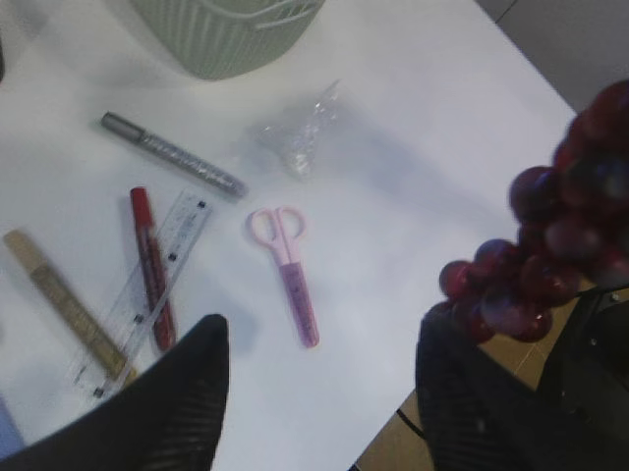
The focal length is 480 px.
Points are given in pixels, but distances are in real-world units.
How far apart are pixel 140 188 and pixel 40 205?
6.8cm

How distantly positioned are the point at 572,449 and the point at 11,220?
0.368 metres

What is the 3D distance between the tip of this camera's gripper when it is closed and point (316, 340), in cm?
26.9

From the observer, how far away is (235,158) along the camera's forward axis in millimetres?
432

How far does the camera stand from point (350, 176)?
1.558 feet

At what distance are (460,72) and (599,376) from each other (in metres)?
0.383

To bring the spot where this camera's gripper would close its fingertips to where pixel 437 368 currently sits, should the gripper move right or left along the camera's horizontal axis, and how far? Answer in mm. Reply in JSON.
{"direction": "right", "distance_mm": 24}

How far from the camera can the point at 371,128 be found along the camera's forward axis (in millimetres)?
515

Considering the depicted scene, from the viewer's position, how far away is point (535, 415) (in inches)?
2.95

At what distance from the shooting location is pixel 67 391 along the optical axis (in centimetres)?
30.7

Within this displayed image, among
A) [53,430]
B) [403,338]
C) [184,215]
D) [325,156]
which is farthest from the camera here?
[325,156]

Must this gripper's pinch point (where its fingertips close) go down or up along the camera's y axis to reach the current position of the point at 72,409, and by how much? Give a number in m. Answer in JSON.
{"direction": "down", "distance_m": 0.087}

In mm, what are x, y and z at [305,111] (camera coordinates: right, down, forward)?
(-10, -110, 489)

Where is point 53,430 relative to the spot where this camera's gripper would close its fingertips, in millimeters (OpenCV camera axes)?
(-160, 96, 175)

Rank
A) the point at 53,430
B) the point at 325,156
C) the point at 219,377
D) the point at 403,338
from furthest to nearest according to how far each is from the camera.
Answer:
the point at 325,156 > the point at 403,338 > the point at 53,430 > the point at 219,377

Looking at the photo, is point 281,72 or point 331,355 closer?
point 331,355

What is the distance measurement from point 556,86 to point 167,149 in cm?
57.0

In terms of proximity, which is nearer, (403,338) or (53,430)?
(53,430)

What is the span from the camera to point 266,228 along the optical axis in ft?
1.354

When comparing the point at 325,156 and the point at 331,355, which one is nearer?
the point at 331,355

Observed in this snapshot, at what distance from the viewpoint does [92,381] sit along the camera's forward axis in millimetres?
314

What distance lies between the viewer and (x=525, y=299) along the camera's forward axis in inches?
6.00

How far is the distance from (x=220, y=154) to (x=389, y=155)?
7.13 inches

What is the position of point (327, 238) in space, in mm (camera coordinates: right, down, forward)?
(11, 17, 432)

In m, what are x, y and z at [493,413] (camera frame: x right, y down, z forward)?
(0.028, 0.030, 0.076)

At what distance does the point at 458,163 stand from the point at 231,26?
0.952 feet

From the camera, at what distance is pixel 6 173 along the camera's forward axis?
13.78 inches
